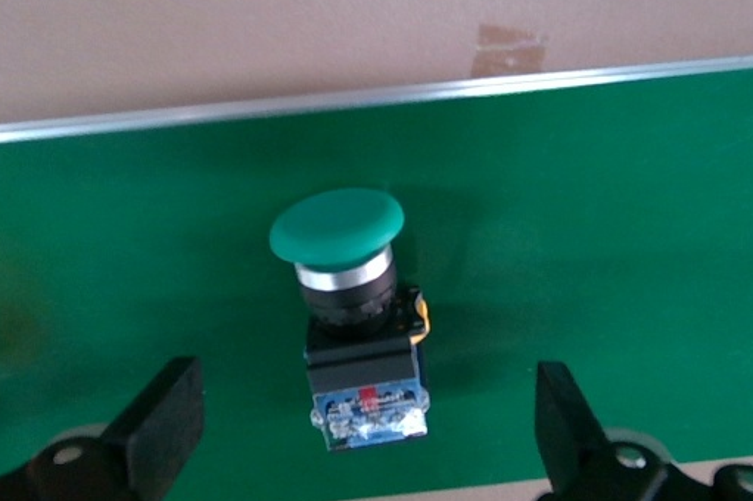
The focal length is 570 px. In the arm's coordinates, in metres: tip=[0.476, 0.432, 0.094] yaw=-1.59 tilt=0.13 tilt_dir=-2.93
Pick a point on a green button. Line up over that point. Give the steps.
Green button: at (351, 316)
Spot straight below the gripper: (374, 376)
Error right in the picture ≈ -0.005 m
Error up in the picture ≈ 0.018 m
Picture right, in the arm's axes = (cos(yaw), sin(yaw)) = (cos(-1.59), sin(-1.59)) = (-0.019, -1.000)
Picture up, in the arm's axes = (-sin(yaw), cos(yaw)) = (1.000, -0.019)
Move = error right × picture right + error up × picture up = -0.005 × (-0.019, -1.000) + 0.018 × (1.000, -0.019) = (0.018, 0.005) m
Target = tip + move = (0.476, 0.432) + (0.018, 0.005) = (0.494, 0.437) m
Length of the move = √(0.018² + 0.005²) = 0.019 m
Already lined up (within 0.02 m)? 0.019 < 0.02, so yes
